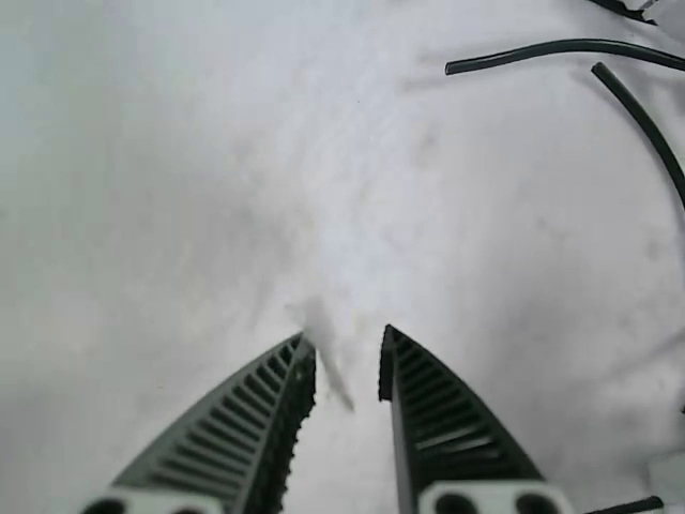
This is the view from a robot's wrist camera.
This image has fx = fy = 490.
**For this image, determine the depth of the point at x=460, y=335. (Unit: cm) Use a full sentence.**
The range from the camera to the point at x=460, y=335 is 19.4 cm.

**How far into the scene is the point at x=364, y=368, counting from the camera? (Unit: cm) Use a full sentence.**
The point at x=364, y=368 sits 18.8 cm from the camera.

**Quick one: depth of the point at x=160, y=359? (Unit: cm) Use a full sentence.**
The point at x=160, y=359 appears at a camera distance of 17.8 cm.

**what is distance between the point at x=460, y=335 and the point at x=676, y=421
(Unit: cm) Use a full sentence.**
The estimated distance from the point at x=676, y=421 to the point at x=460, y=335 is 10.3 cm.

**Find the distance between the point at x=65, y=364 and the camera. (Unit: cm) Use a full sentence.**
The point at x=65, y=364 appears at a camera distance of 17.3 cm.

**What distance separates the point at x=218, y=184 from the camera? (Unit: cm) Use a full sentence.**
The photo places the point at x=218, y=184 at a depth of 18.5 cm.

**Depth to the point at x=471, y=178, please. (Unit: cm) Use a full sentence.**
From where the picture was taken, the point at x=471, y=178 is about 19.9 cm away.

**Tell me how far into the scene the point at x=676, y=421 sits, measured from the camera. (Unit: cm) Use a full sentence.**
The range from the camera to the point at x=676, y=421 is 20.5 cm.

